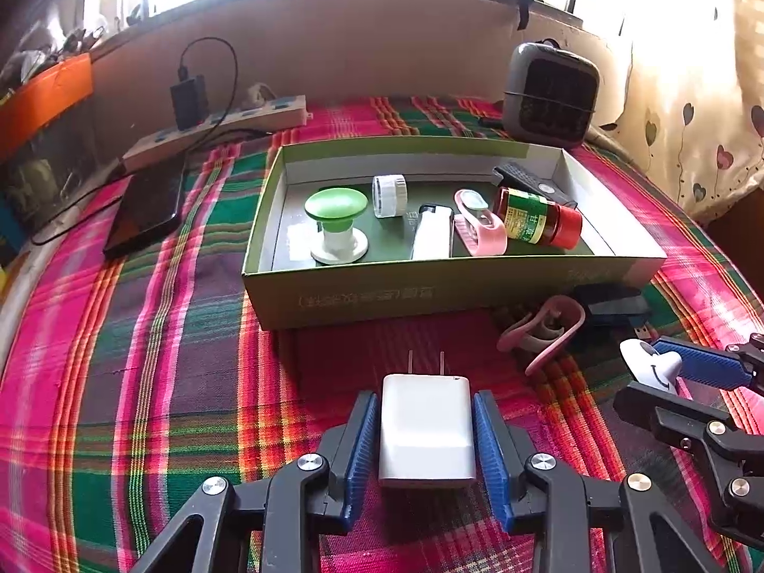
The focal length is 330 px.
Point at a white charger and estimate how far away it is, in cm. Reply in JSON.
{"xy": [424, 420], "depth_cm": 10.6}
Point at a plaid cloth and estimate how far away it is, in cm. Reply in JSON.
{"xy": [145, 382], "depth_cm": 11.7}
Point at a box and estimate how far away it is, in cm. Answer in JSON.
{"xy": [289, 289], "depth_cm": 12.3}
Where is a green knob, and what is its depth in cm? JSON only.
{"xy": [333, 208], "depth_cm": 15.4}
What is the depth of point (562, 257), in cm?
14.5
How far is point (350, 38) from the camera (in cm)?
33.5
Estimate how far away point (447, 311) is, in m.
0.158
